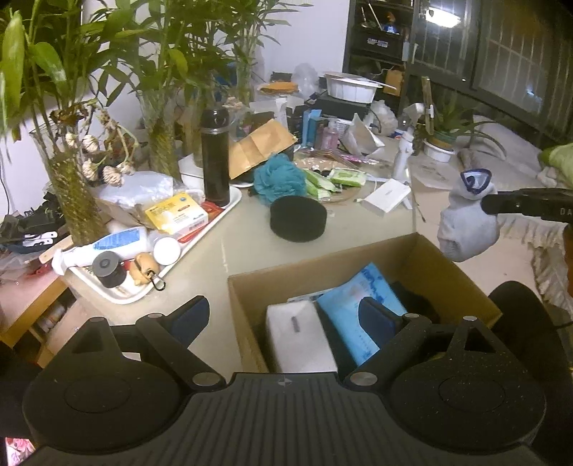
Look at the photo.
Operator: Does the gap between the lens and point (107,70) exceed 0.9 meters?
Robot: Nope.
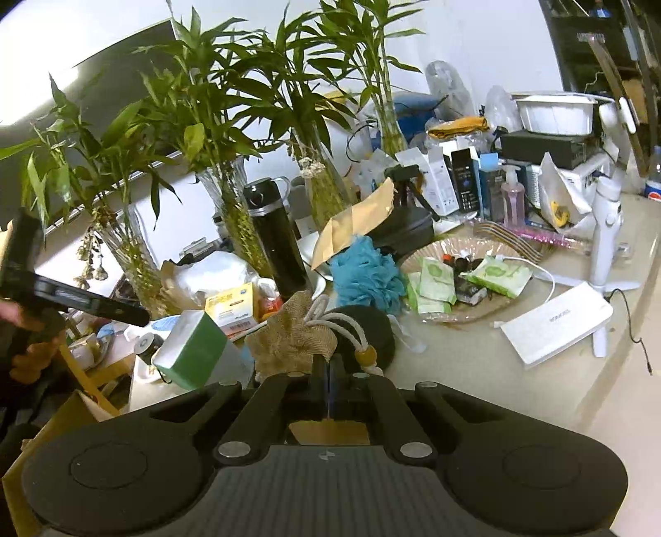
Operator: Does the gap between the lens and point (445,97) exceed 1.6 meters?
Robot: Nope.
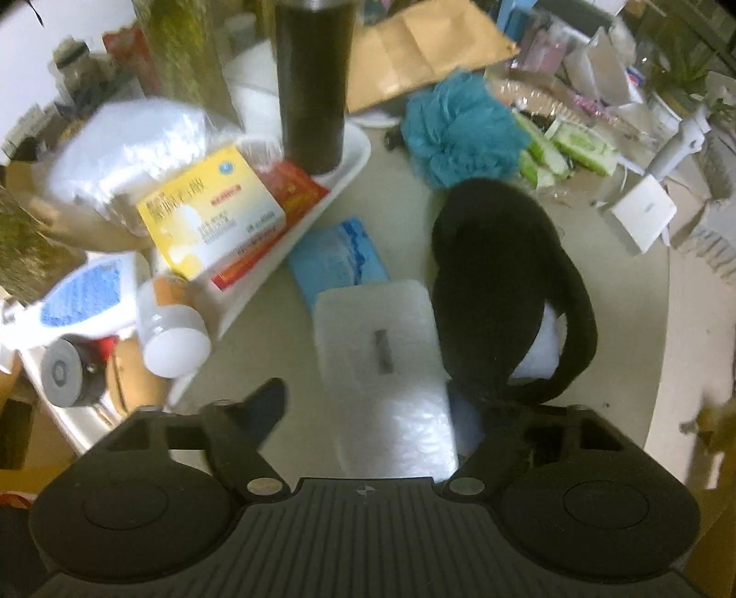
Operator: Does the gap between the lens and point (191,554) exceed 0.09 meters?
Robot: Nope.
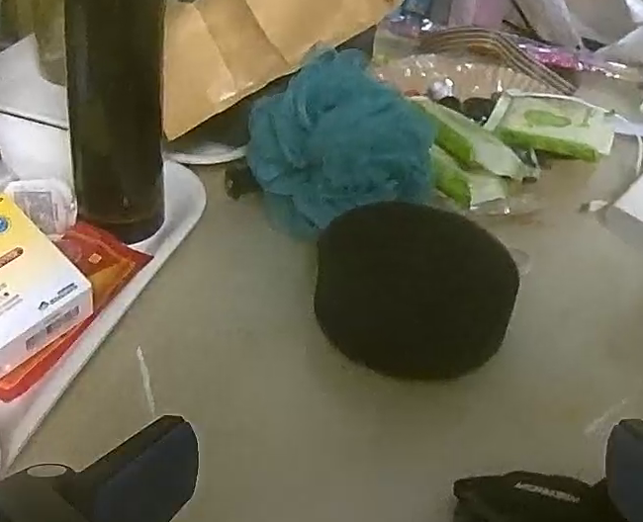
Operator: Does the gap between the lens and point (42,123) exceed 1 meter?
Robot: Nope.
